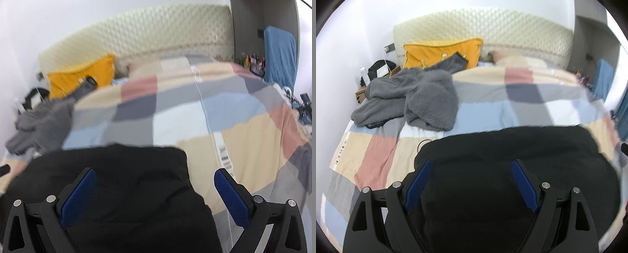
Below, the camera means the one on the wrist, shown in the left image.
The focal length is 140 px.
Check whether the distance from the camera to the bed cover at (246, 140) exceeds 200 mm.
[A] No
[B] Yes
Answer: [B]
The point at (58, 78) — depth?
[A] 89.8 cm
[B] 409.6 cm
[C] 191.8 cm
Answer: [A]
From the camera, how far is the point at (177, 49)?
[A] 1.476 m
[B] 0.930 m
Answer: [B]
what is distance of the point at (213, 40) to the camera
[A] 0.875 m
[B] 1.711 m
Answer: [A]
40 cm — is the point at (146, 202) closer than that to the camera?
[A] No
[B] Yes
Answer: [B]
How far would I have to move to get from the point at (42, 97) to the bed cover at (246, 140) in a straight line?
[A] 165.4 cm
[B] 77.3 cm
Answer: [A]
